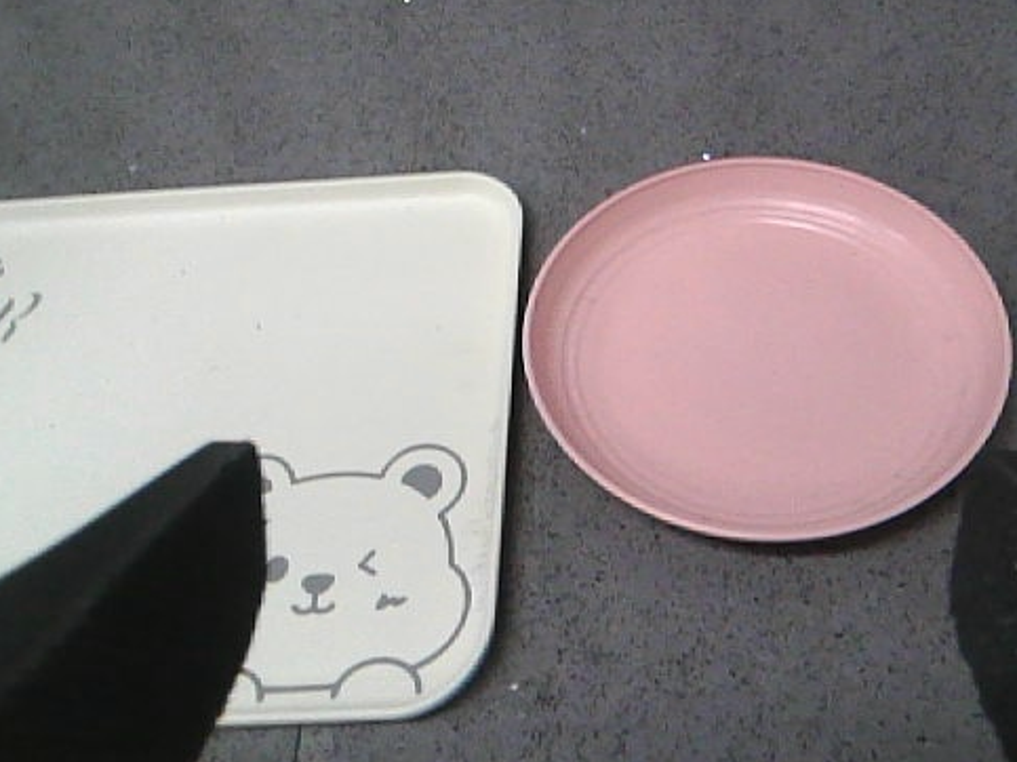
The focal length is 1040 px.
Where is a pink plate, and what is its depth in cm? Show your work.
Position in the image: (769, 346)
Edge pixels: (525, 349), (1009, 349)
Span in pixels = 1009 − 525 = 484 px
True span ≈ 19.5 cm
Distance from the camera = focal length × true span / span in pixels = 1040 × 19.5 / 484 = 41.9 cm
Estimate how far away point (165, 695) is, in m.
0.094
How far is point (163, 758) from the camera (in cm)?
9.4
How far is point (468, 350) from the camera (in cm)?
46.5
